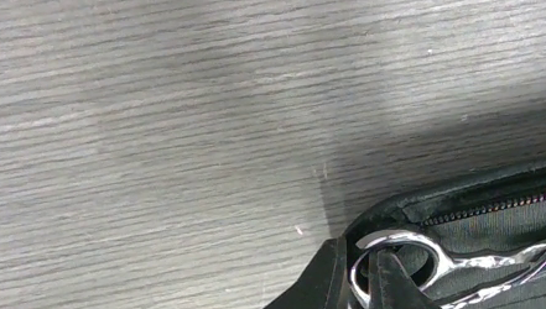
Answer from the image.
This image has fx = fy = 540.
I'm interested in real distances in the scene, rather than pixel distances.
The distance from pixel x=250, y=308 to pixel x=175, y=181 is six centimetres.
Measured from the camera, pixel x=513, y=8 is thirteen centimetres away.
Pixel x=266, y=72 sits fourteen centimetres from the camera.
The vector from pixel x=266, y=72 to pixel x=513, y=8 has a length of seven centimetres.
From where the picture was taken, pixel x=250, y=308 is about eighteen centimetres away.
Pixel x=112, y=188 sits sixteen centimetres from the camera.
The camera's distance to pixel x=472, y=92 comes out to fifteen centimetres.
